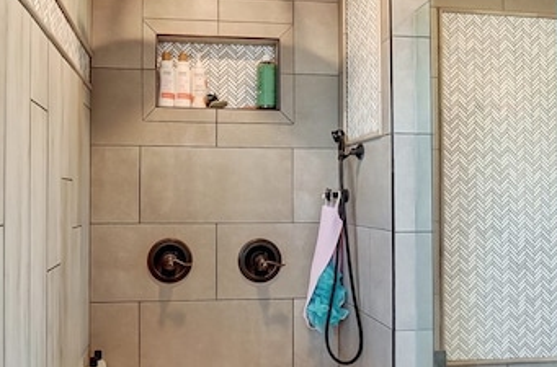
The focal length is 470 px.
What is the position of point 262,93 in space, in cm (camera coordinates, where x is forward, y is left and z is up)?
(218, 9, 41)

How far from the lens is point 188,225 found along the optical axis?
209cm

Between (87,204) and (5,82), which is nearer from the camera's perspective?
(5,82)

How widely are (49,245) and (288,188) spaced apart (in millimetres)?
1122

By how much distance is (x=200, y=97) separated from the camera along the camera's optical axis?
7.00ft

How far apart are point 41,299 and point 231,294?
1.00 metres

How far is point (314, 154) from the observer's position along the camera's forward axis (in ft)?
7.25

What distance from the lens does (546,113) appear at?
5.23ft

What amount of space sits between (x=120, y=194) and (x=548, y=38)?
1676 millimetres

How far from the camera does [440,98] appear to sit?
1.73m

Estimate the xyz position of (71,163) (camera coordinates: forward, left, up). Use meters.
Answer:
(1.63, 0.75, 0.07)

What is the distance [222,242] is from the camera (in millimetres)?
2118

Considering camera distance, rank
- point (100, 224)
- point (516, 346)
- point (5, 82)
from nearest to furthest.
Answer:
point (5, 82) → point (516, 346) → point (100, 224)

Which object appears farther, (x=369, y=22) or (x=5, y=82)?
(x=369, y=22)

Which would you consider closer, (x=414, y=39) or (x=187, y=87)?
(x=414, y=39)

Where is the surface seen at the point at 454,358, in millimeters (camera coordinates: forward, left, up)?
(1707, -611, -617)

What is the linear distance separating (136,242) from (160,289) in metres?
0.24

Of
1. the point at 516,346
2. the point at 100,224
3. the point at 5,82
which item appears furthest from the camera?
the point at 100,224

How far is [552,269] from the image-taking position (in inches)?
64.5

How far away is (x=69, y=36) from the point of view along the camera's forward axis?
1.59 meters

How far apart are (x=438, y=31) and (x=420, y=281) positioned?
2.92 ft

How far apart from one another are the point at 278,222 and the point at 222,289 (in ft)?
1.30

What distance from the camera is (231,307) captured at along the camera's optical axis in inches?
83.2
